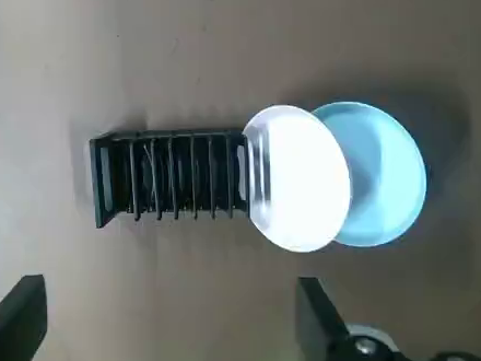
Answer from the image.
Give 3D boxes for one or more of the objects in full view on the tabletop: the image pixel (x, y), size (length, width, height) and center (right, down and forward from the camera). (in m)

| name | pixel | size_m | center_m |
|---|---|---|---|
| black dish rack | [192, 172] | [0.208, 0.120, 0.065] | [-0.094, -0.009, 0.591] |

